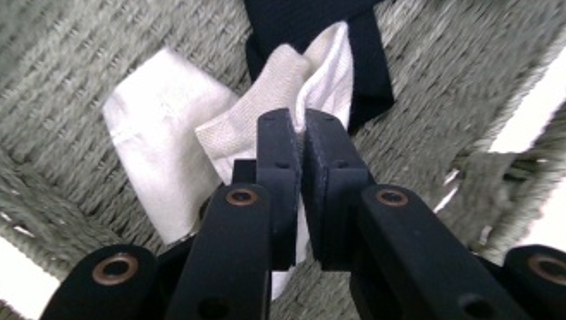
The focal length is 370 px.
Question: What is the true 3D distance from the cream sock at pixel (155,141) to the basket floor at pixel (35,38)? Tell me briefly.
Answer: Just about 113 millimetres.

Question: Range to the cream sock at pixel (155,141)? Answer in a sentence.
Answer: The depth is 170 millimetres.

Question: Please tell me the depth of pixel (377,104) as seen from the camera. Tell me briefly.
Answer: About 207 millimetres.

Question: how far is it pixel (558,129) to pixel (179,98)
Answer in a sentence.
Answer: The distance is about 142 millimetres.

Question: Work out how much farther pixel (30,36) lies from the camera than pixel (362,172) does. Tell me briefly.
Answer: Roughly 123 millimetres farther from the camera.

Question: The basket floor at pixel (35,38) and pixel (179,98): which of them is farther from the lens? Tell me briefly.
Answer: The basket floor at pixel (35,38).

